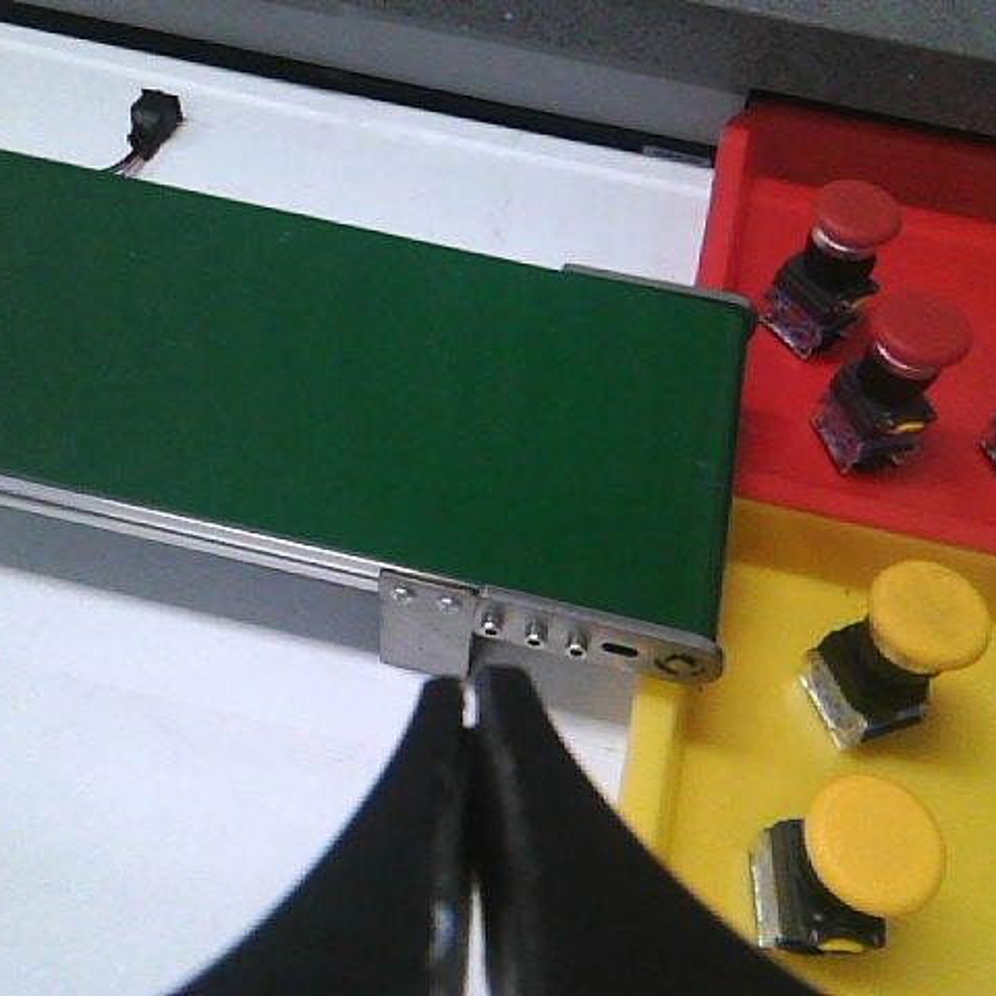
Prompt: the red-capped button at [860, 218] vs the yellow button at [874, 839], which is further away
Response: the red-capped button

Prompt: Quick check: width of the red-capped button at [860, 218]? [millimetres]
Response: 34 millimetres

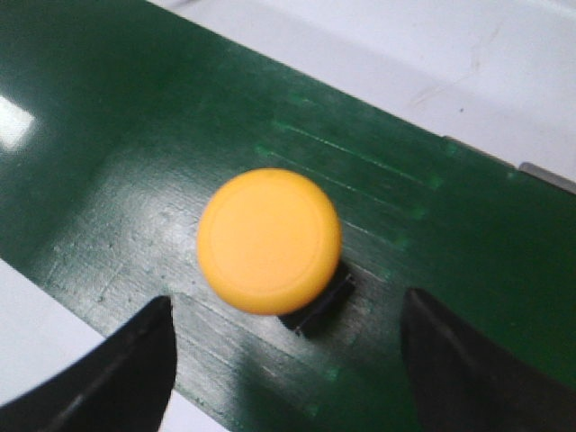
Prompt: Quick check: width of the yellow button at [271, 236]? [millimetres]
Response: 40 millimetres

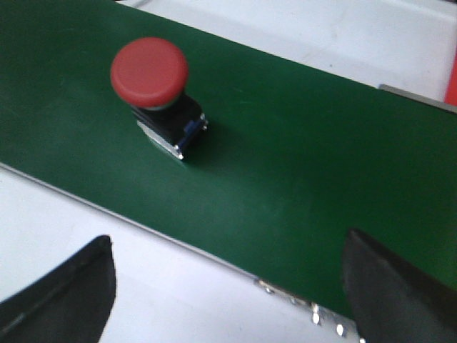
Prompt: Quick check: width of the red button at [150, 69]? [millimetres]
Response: 36 millimetres

